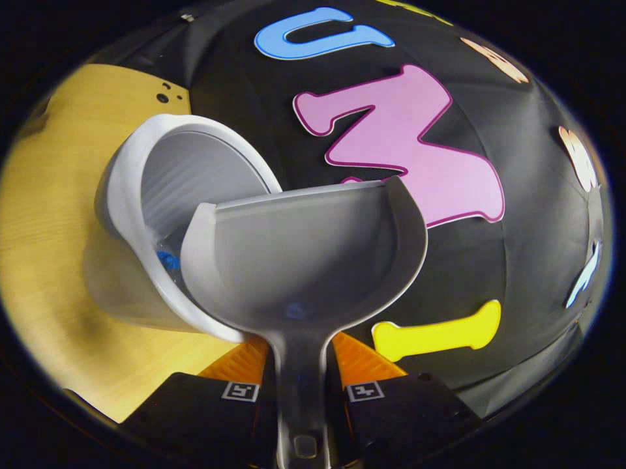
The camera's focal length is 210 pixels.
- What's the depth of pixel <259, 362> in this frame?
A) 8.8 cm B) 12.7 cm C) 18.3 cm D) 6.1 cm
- A
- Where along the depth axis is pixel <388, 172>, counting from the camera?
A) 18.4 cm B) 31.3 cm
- B
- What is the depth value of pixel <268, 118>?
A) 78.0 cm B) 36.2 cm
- B
